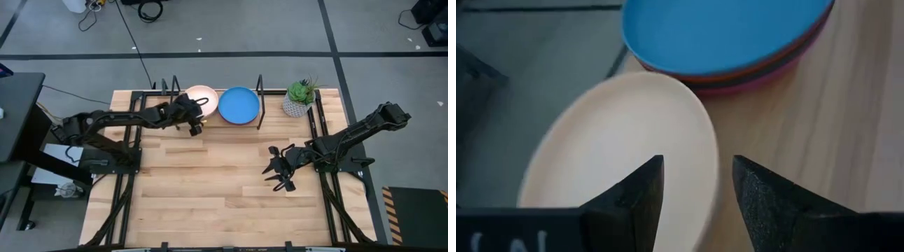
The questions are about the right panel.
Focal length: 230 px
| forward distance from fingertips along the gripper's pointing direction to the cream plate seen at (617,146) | 103 mm |
